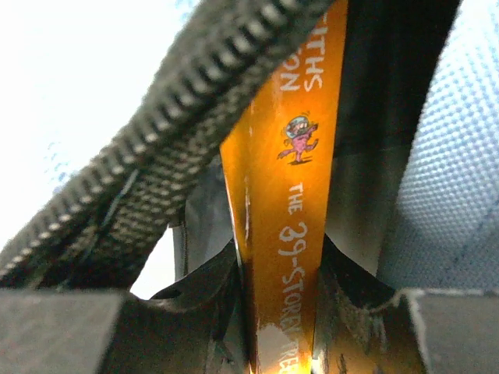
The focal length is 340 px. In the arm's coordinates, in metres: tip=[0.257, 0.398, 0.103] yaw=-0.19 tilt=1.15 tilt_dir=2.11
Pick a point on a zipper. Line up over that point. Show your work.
Zipper: at (242, 35)
Spot straight below the gripper: (329, 224)
Offset right in the picture ~ 0.067 m (measured parallel to the ground, though from here the point appears left of the landing spot)
Offset up in the picture ~ 0.057 m
Picture right, in the arm's axes = (cos(yaw), sin(yaw)) = (cos(-0.19), sin(-0.19)) = (0.982, -0.189)
Picture up, in the arm's axes = (-sin(yaw), cos(yaw)) = (0.189, 0.982)
Move = offset right * picture right + offset up * picture up = 0.067 * (0.982, -0.189) + 0.057 * (0.189, 0.982) = (0.077, 0.043) m
Goal = tip + move = (0.257, 0.398) + (0.077, 0.043) = (0.334, 0.441) m
Length of the move = sqrt(0.077**2 + 0.043**2) = 0.088 m
Lined up to begin with (within 0.02 m)? 0.088 >= 0.02, so no
